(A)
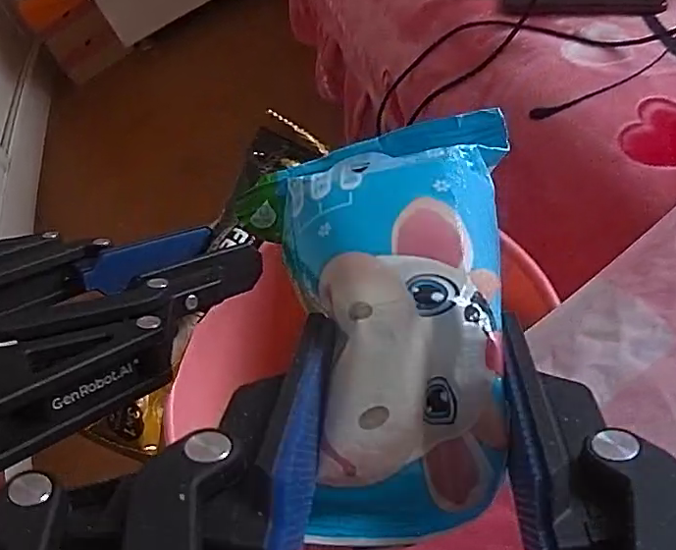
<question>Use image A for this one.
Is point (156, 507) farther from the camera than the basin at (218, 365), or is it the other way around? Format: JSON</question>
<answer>{"estimate": "basin at (218, 365)"}</answer>
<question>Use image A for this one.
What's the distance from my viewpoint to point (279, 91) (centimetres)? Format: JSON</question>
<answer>{"estimate_cm": 135.9}</answer>
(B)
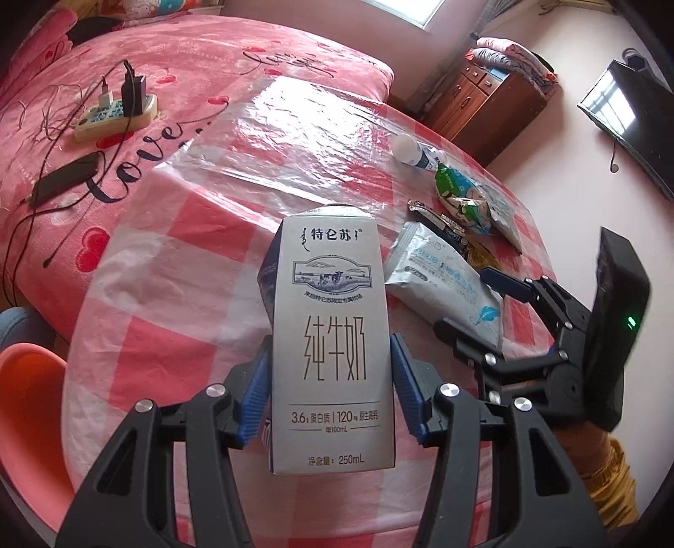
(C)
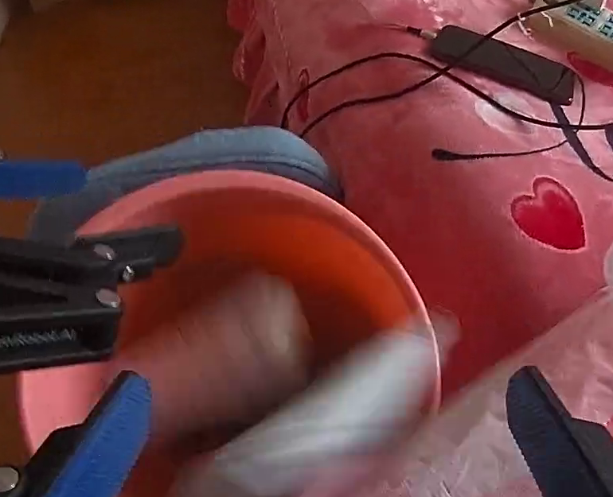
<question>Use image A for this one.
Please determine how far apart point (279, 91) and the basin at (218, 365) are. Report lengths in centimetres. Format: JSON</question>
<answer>{"estimate_cm": 111.9}</answer>
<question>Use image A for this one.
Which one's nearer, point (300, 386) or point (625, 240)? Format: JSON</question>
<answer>{"estimate": "point (300, 386)"}</answer>
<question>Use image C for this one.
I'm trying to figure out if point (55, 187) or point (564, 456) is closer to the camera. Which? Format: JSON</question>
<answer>{"estimate": "point (564, 456)"}</answer>
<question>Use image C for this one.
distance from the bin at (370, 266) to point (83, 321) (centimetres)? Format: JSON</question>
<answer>{"estimate_cm": 16.5}</answer>
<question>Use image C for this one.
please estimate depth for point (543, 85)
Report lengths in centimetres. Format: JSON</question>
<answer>{"estimate_cm": 38.3}</answer>
